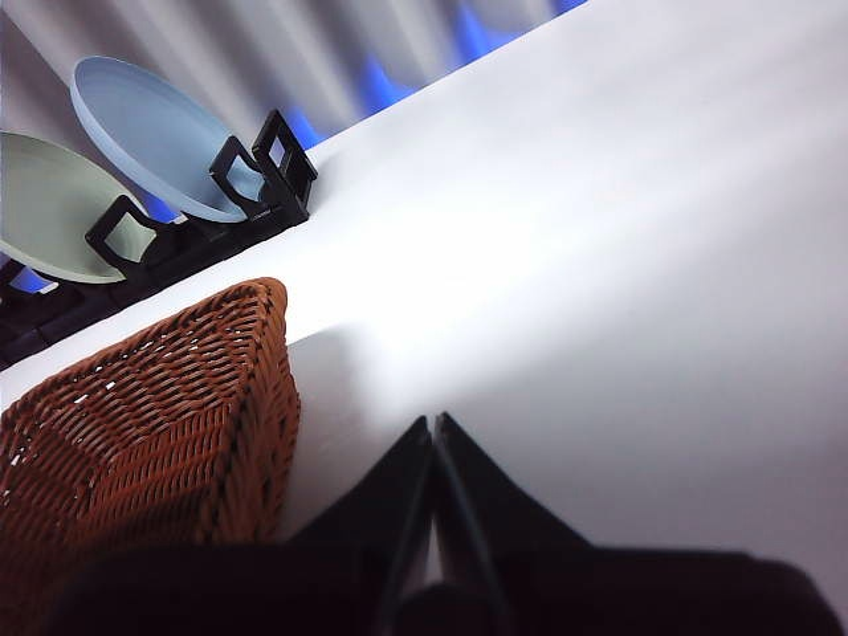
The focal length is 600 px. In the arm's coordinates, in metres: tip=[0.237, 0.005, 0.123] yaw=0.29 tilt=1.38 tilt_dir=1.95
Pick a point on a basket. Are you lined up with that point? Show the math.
Basket: pixel (146, 424)
Going straight down, the gripper lands: below the picture
Offset right in the picture ≈ -0.231 m
Offset up in the picture ≈ 0.186 m
Picture right, in the arm's axes = (cos(yaw), sin(yaw)) = (cos(0.29), sin(0.29)) = (0.958, 0.286)
Picture up, in the arm's axes = (-sin(yaw), cos(yaw)) = (-0.286, 0.958)
Move = offset right × picture right + offset up × picture up = -0.231 × (0.958, 0.286) + 0.186 × (-0.286, 0.958) = (-0.274, 0.112) m
Goal = tip + move = (0.237, 0.005) + (-0.274, 0.112) = (-0.037, 0.117) m
Length of the move = √((-0.274)² + 0.112²) = 0.296 m
Lined up (within 0.02 m)? 0.296 ≥ 0.02, so no
